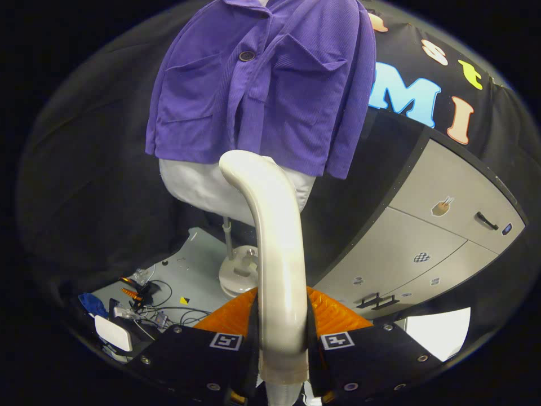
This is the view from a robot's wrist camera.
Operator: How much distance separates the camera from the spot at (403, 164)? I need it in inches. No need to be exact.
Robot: 8
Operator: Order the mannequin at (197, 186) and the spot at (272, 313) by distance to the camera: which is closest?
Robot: spot at (272, 313)
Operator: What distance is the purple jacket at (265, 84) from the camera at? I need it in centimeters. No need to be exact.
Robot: 19
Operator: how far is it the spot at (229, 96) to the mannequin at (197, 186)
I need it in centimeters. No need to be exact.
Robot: 18
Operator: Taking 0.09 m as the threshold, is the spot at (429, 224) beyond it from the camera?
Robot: Yes.
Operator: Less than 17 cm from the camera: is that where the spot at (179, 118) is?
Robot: No.
